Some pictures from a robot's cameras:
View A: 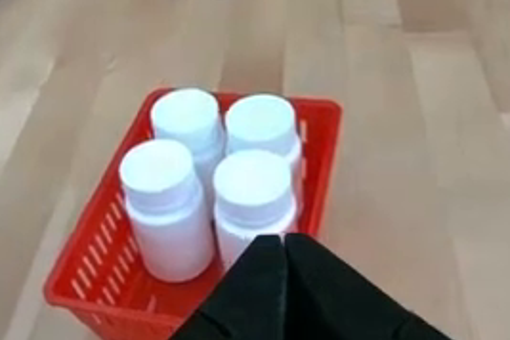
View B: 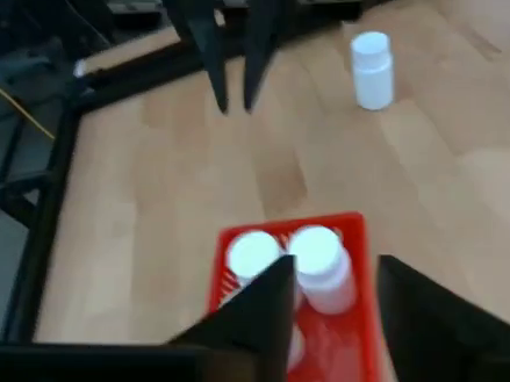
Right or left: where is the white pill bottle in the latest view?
right

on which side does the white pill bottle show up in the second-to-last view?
left

